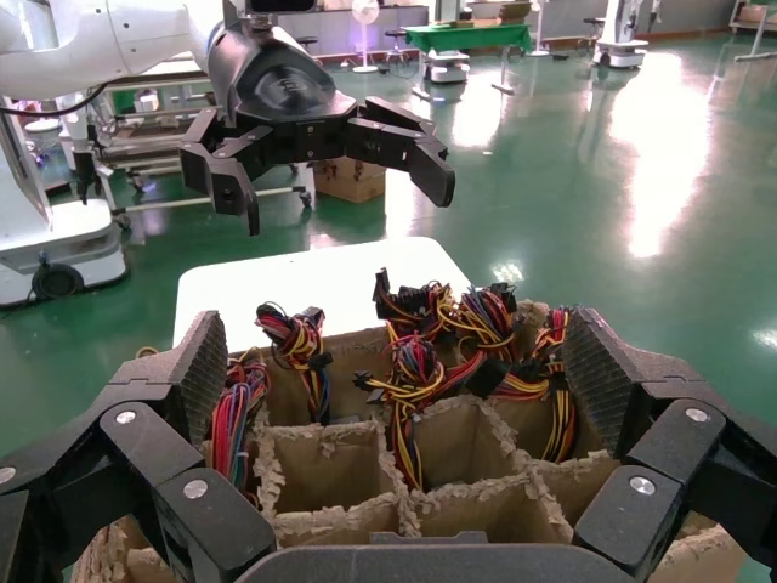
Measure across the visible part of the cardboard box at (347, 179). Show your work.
Real span ≈ 46.2 cm
Edges: (315, 171), (385, 189)
Span in the image = √((385 - 315)² + (189 - 171)²) = 72 px
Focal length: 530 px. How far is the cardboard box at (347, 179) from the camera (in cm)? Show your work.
Distance from the camera = focal length × real span / span in the image = 530 × 46.2 / 72 = 340.1 cm
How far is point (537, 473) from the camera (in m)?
0.375
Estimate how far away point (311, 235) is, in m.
2.981
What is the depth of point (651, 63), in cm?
635.5
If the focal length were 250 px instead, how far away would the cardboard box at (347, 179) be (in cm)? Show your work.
Distance from the camera = focal length × real span / span in the image = 250 × 46.2 / 72 = 160.4 cm
